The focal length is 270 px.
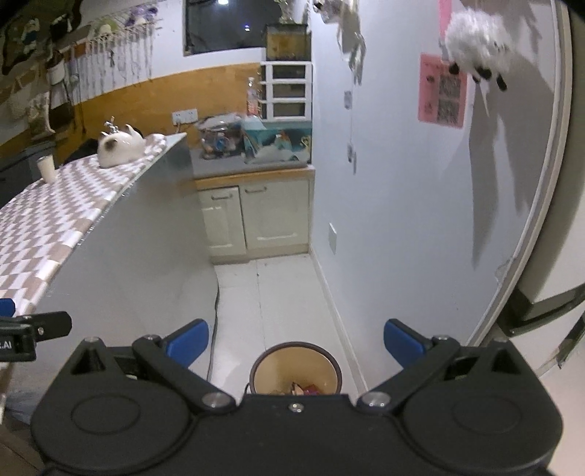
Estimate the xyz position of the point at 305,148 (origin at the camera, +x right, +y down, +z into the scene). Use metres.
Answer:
(0.034, -0.521, 1.270)

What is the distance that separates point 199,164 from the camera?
130.1 cm

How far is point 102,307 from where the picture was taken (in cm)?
35.9

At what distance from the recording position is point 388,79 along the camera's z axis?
0.48 meters

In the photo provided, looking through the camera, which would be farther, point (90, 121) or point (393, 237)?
point (90, 121)

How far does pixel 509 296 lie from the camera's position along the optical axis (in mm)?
294

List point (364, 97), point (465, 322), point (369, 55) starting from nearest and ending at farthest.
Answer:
1. point (465, 322)
2. point (369, 55)
3. point (364, 97)

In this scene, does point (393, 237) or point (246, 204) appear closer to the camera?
point (393, 237)

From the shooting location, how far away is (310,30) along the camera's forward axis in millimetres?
934

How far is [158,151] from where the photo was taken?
731mm

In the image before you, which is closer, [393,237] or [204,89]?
[393,237]

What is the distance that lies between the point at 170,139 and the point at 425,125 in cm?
88.9

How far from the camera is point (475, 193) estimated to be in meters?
0.32

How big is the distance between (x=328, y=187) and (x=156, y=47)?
1.49m

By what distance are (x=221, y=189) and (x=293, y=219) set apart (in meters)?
0.42

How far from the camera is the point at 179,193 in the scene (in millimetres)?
881

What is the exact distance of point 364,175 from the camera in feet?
2.35

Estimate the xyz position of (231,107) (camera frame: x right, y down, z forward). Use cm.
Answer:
(-43.3, -94.9, 153.5)

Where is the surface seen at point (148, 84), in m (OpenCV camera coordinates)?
(-0.980, -1.106, 1.319)

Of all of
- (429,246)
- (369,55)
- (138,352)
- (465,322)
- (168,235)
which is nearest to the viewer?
(138,352)

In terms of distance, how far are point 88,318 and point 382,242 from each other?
644 millimetres

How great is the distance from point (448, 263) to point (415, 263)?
0.11 meters

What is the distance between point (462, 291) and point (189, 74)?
1826 mm
